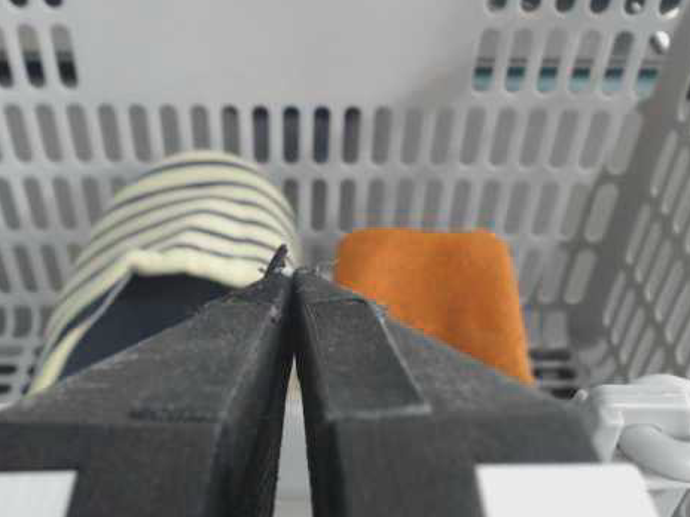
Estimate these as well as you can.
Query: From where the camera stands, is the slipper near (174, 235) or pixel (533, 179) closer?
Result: slipper near (174, 235)
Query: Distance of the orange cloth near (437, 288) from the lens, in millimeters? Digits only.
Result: 424
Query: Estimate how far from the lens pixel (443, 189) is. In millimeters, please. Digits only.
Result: 529
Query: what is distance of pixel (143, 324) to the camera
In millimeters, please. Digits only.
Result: 397
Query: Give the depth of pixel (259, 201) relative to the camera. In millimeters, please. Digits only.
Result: 458
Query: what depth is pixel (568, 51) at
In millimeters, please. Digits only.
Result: 473
